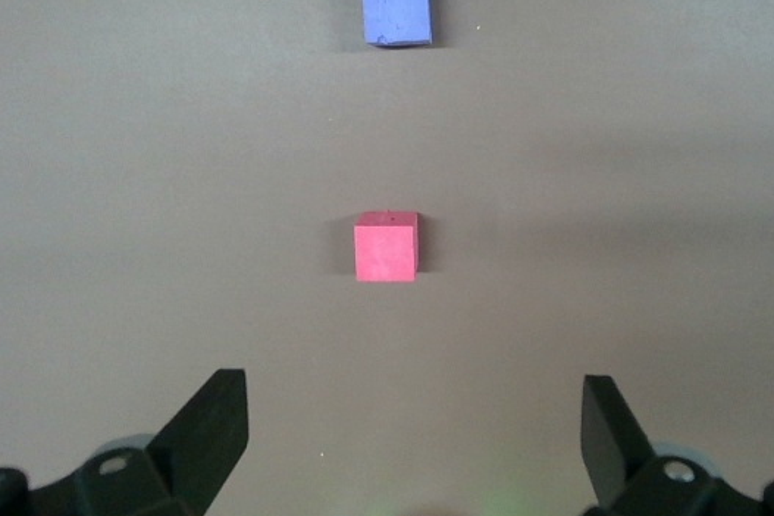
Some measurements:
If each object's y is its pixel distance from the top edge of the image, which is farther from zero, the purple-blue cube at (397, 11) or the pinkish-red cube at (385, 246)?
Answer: the pinkish-red cube
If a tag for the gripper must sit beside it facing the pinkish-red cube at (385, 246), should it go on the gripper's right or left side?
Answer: left
